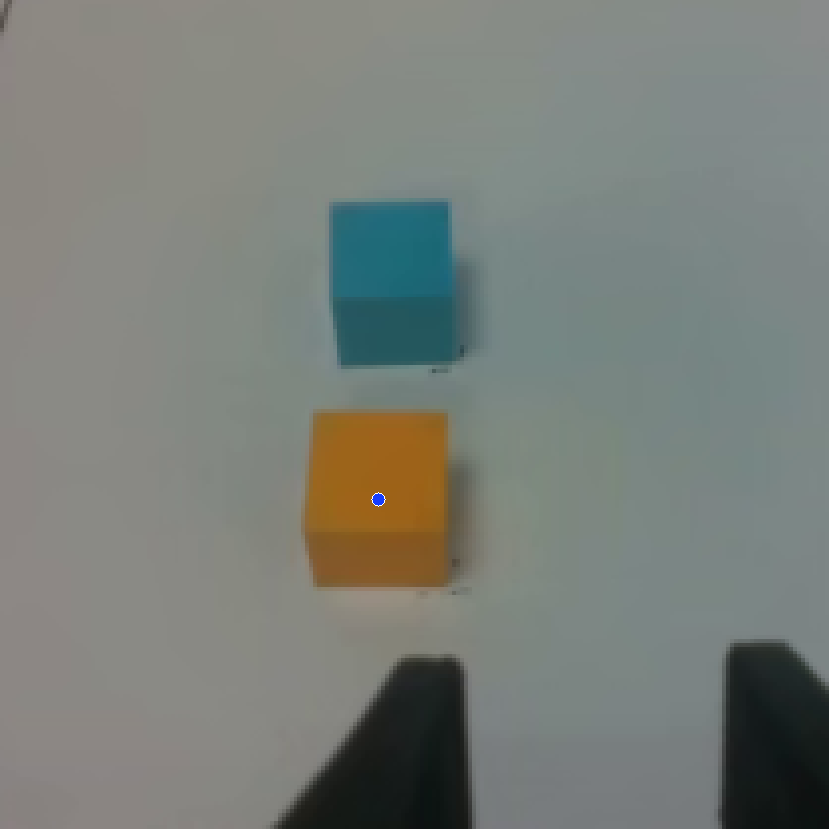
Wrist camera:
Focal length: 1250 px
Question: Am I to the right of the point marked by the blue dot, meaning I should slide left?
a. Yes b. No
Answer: a

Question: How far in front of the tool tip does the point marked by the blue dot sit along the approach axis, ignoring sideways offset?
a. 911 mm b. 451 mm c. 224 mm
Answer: c

